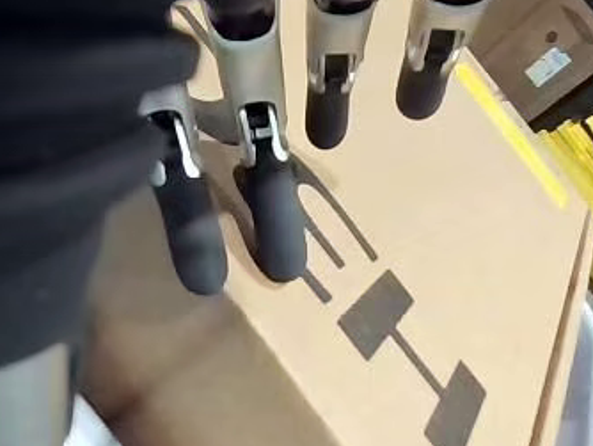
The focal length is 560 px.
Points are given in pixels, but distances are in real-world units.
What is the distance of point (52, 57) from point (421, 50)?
0.403 feet

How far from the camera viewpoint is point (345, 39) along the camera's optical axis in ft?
0.48

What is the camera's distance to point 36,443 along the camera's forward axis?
0.06 m

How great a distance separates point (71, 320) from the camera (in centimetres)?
6.2

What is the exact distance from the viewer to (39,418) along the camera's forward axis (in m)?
0.06

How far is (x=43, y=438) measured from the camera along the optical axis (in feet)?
0.21

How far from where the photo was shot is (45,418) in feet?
0.21

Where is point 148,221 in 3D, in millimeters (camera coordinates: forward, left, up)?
(141, 39, 0)

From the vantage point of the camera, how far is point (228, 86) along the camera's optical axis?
14.2cm

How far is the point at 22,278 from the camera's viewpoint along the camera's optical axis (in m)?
0.05

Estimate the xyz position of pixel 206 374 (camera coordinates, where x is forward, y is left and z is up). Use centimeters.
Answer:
(14.5, 2.4, -4.0)

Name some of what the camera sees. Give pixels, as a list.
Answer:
- cardboard [418, 334]

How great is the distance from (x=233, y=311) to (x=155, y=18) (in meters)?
0.09

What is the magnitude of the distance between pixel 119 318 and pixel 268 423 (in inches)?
1.92
